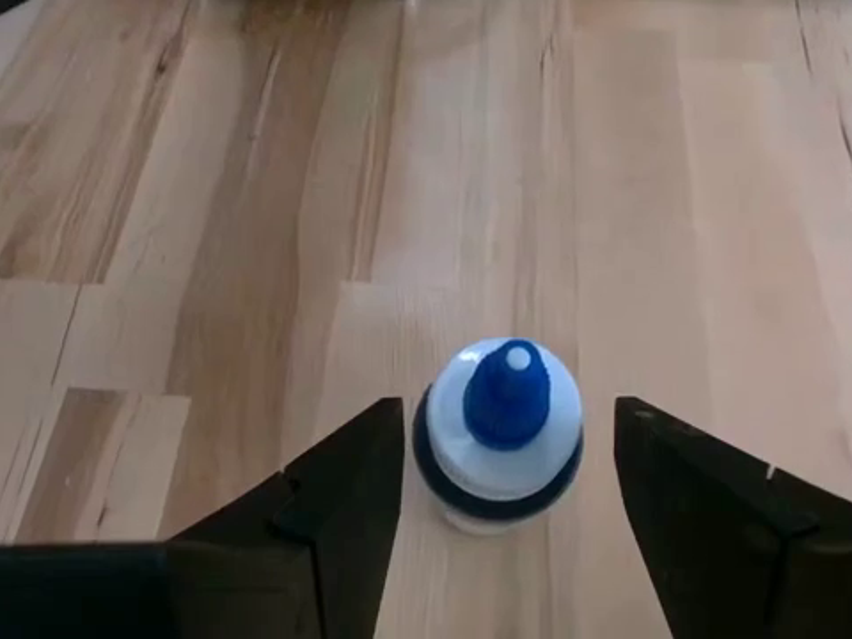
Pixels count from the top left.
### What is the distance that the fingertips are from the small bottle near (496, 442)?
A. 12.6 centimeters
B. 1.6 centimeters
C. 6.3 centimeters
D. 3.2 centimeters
B

